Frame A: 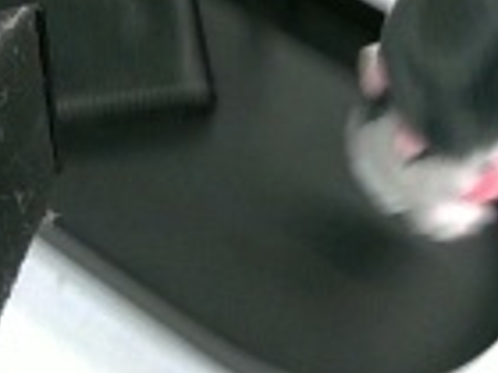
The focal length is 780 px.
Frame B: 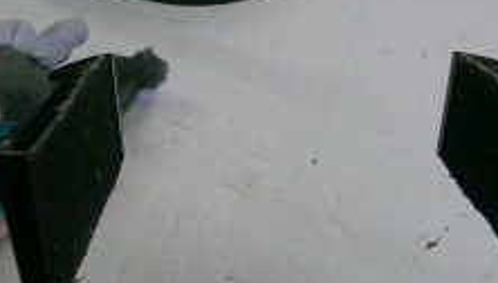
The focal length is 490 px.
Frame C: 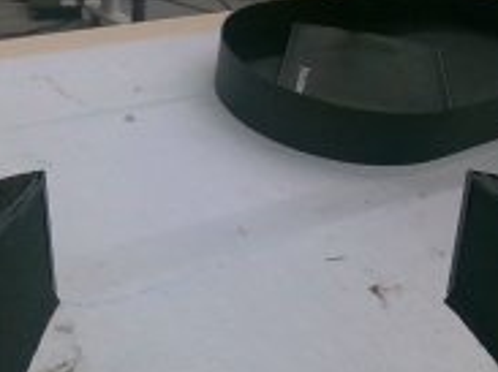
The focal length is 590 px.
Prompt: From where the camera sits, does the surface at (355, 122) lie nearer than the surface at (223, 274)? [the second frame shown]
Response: no

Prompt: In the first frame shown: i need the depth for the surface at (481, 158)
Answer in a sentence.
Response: It's about 22.6cm away.

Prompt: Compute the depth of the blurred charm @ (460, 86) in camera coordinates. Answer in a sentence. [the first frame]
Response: I'd estimate 21.2cm.

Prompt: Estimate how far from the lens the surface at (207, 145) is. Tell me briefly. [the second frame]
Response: Looks like 21.2cm.

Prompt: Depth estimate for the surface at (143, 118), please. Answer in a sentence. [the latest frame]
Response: I'd estimate 31.2cm.

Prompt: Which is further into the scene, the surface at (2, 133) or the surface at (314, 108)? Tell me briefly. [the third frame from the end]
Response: Probably the surface at (314, 108).

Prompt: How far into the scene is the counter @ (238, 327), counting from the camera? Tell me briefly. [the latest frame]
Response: Estimated at 20.4cm.

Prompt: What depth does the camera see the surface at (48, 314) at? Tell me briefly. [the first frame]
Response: About 27.1cm.

